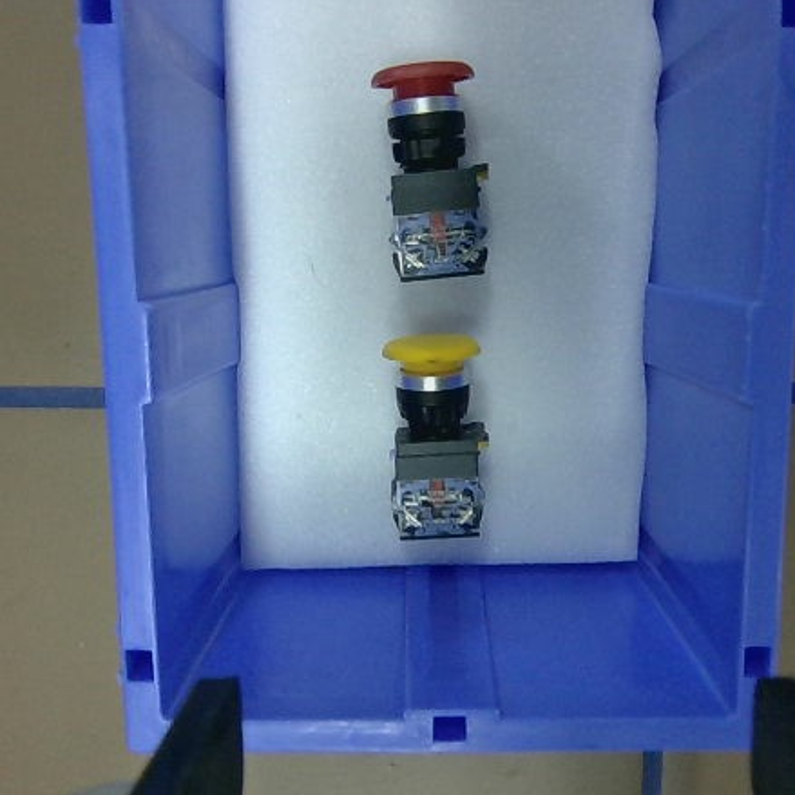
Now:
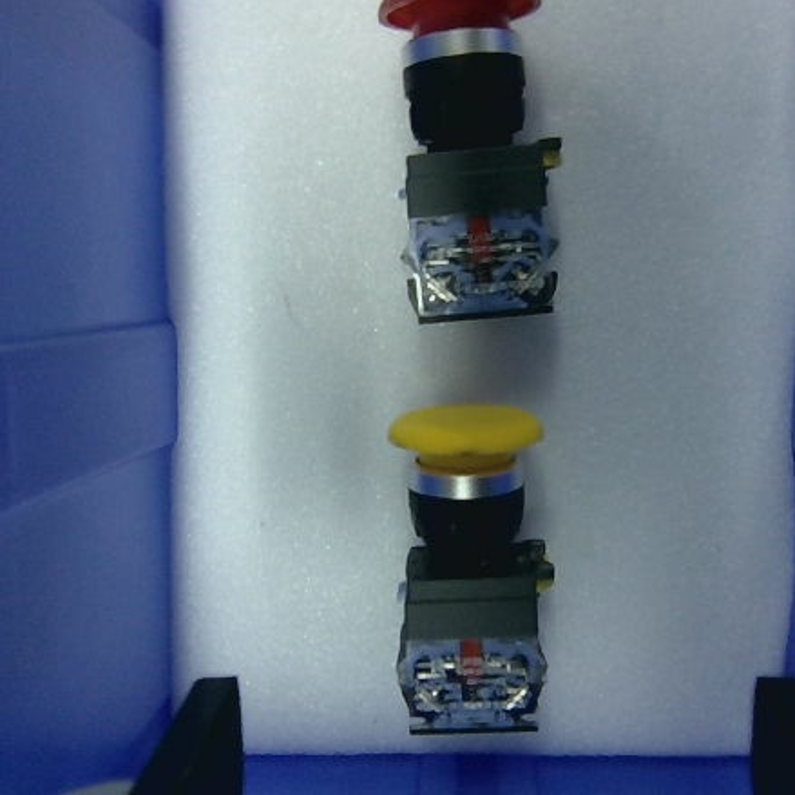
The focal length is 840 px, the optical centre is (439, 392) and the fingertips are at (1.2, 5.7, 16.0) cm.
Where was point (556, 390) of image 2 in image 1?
[490, 323]
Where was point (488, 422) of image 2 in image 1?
[445, 343]
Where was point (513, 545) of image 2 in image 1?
[463, 425]
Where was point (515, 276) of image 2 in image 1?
[460, 251]
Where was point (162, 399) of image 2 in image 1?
[231, 334]
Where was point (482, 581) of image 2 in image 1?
[443, 442]
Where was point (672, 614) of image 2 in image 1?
[568, 469]
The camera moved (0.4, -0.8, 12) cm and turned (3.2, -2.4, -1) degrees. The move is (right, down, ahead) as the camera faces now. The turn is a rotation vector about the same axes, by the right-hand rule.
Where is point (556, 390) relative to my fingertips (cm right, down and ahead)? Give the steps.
Match in image 1: (490, 323)
Lens distortion: small, but the shift is too small to rely on once the turn is undone
Estimated depth ≈ 22.8 cm
Right of the camera = (x - centre x) · depth / focal length = (556 - 439) · 22.8 / 840 = 3.2 cm
Down from the camera = (y - centre y) · depth / focal length = (390 - 392) · 22.8 / 840 = -0.1 cm
Offset = (right, down, depth) - fingertips = (3.2, -0.1, 22.8) - (1.2, 5.7, 16.0) = (2.0, -5.8, 6.8) cm
Between the fingers? no
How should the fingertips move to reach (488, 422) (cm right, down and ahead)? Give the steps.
Match in image 1: (445, 343)
Lens distortion: small
Without the rotation = (445, 343) rotated by (-3.2, 2.4, 1) degrees = (481, 390)
Disparity in y = 390 - 422 = -32 px
Pixels from centre = 390 - 392 = -2 px
Depth = (focal length · move down - pixels from centre · move ahead) / disparity = (840 · (-0.8) - (-2) · 12) / (-32) = (-672 - (-24)) / (-32) = -648 / (-32) = 20.2 cm
Right of the camera = (x - centre x) · depth / focal length = (488 - 439) · 20.2 / 840 = 1.2 cm
Down from the camera = (y - centre y) · depth / focal length = (422 - 392) · 20.2 / 840 = 0.7 cm
Offset = (right, down, depth) - fingertips = (1.2, 0.7, 20.2) - (1.2, 5.7, 16.0) = (0.0, -5.0, 4.2) cm
Between the fingers? no
